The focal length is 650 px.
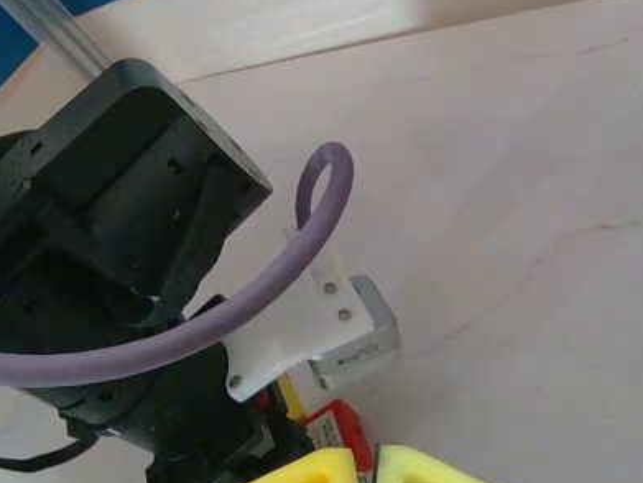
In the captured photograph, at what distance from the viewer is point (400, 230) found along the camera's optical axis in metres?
0.445

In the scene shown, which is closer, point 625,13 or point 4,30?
point 625,13

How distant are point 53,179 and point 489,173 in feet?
0.983

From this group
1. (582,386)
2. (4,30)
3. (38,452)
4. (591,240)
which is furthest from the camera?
(4,30)

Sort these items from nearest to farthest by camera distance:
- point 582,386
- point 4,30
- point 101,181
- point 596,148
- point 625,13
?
point 101,181, point 582,386, point 596,148, point 625,13, point 4,30

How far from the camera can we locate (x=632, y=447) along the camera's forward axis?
0.895 ft

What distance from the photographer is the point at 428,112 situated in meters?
0.516

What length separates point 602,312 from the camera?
0.321 metres

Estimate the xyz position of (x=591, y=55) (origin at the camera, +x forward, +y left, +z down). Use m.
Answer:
(0.452, -0.193, -0.134)

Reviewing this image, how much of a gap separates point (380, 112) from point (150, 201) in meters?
0.365

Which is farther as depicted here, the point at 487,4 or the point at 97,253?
the point at 487,4

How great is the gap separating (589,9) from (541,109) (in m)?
0.108

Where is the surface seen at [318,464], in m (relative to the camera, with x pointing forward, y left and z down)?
(0.084, 0.000, 0.029)

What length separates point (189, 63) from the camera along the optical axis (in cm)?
81.7

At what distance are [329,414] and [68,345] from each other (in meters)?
0.159

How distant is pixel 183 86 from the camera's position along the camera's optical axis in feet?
2.774

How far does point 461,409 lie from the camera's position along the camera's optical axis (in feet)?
1.086

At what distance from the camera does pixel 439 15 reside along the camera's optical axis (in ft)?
1.933

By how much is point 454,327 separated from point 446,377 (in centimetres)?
3.2

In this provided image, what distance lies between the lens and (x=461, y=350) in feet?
1.162

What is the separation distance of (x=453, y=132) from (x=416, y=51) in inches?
5.40

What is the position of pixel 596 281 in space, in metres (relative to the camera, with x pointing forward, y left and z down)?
(0.334, -0.146, 0.021)
